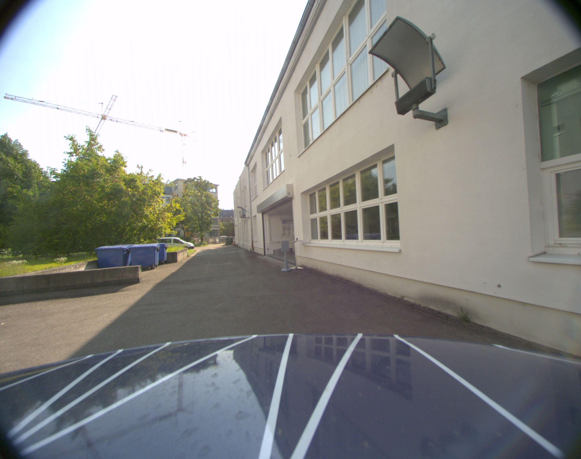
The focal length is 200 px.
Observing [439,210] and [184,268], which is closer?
[439,210]

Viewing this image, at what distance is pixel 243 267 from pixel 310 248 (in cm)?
466

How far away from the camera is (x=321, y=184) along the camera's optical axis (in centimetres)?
666

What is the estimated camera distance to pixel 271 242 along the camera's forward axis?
50.4 ft

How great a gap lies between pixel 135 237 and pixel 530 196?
764 inches

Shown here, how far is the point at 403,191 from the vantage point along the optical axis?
12.5ft

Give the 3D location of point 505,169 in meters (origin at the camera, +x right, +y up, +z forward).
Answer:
(2.59, 0.75, 2.47)

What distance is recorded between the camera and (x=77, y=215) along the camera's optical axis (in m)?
14.0

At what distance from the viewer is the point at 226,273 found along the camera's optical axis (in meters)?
9.26

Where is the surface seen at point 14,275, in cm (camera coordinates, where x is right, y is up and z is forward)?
(-901, -141, 662)

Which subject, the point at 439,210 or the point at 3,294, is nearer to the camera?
the point at 439,210

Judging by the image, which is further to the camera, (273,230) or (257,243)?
(257,243)

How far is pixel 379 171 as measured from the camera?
479cm

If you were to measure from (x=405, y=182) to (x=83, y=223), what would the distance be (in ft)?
58.3

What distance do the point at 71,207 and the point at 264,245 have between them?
11.7 metres

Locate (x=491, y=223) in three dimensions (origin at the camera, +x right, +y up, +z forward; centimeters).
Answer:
(257, 11, 262)

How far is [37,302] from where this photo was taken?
18.2 ft

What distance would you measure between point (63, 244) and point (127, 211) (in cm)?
377

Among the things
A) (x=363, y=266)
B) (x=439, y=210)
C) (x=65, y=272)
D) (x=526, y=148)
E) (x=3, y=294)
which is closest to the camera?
(x=526, y=148)

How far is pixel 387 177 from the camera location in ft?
18.0

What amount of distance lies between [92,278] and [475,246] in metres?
9.44

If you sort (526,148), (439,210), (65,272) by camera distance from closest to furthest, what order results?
1. (526,148)
2. (439,210)
3. (65,272)

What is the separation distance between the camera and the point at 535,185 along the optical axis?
2.29 m
